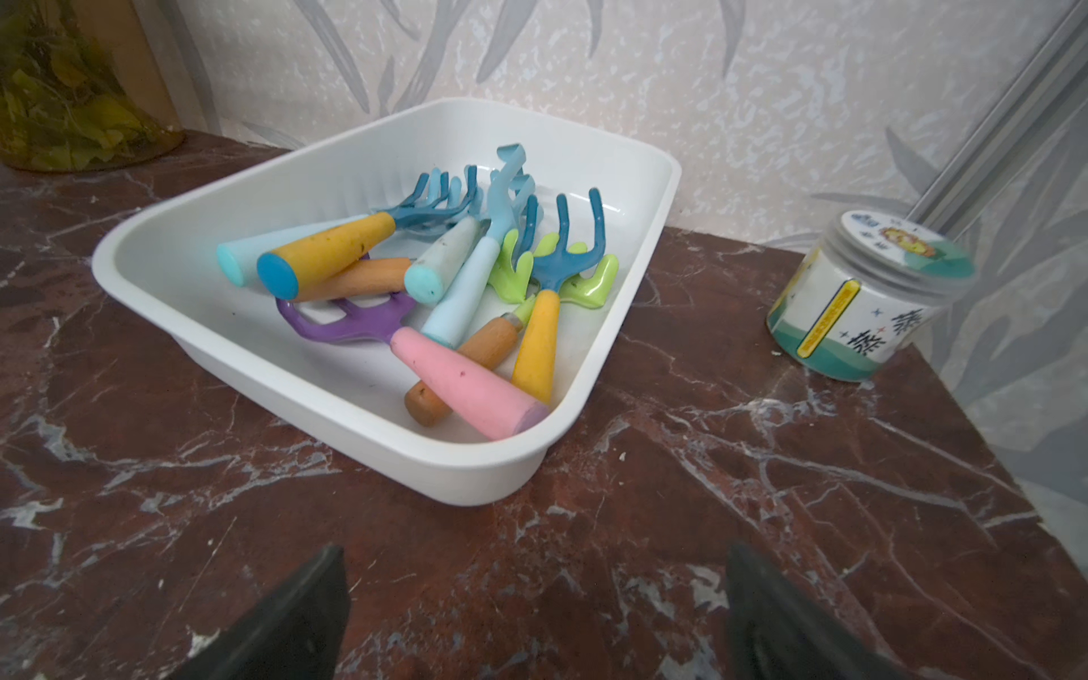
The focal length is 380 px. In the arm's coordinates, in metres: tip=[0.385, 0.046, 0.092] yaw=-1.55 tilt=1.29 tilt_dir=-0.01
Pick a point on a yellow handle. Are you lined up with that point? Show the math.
Yellow handle: at (319, 256)
Where the gripper would land, going straight down: (511, 646)
Gap right in the picture ≈ -0.119 m
Gap up in the picture ≈ 0.153 m
Picture right, in the arm's axes = (cos(yaw), sin(yaw)) = (cos(-1.55), sin(-1.55)) = (0.021, -1.000)
Picture up, in the arm's axes = (-sin(yaw), cos(yaw)) = (1.000, 0.021)
Move = gap right · picture right + gap up · picture up = -0.119 · (0.021, -1.000) + 0.153 · (1.000, 0.021) = (0.151, 0.122) m
Goal = tip + move = (0.385, 0.046) + (0.151, 0.122) = (0.536, 0.168) m
Distance to move = √(0.151² + 0.122²) = 0.194 m
Lined up (within 0.02 m)? 0.194 ≥ 0.02, so no
